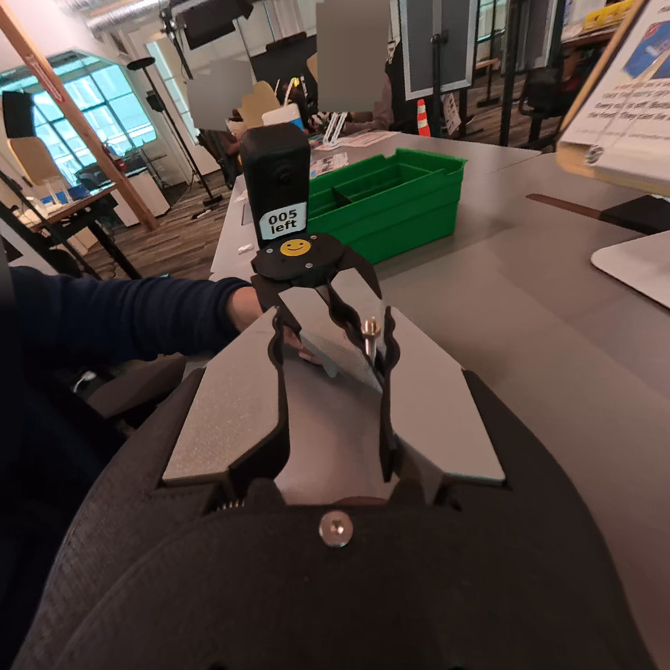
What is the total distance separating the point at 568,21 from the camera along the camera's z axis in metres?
2.10

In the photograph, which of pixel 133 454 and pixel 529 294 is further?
pixel 529 294

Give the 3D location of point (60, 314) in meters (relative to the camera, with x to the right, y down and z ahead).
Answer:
(-0.320, -0.024, 0.327)

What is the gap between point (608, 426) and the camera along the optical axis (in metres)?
0.19

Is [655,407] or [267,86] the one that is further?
[267,86]

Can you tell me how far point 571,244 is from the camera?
34.8 centimetres

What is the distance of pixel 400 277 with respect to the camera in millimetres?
394

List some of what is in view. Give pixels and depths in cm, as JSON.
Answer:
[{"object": "leaning instruction board", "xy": [623, 94], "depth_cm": 22.9}, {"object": "green divided bin", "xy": [391, 203], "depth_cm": 37.6}, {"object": "bolt", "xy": [370, 342], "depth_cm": 15.6}]

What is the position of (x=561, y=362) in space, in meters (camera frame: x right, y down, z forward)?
(0.190, 0.023, 0.236)

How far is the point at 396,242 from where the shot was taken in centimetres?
42.1

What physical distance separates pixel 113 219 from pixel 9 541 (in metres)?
6.34

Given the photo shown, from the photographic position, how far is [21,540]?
231 mm

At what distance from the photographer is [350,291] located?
0.659ft

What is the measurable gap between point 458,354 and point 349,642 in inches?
10.29

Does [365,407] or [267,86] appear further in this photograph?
[267,86]

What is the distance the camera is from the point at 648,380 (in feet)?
0.68

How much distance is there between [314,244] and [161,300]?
0.23m

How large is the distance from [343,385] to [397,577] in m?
0.24
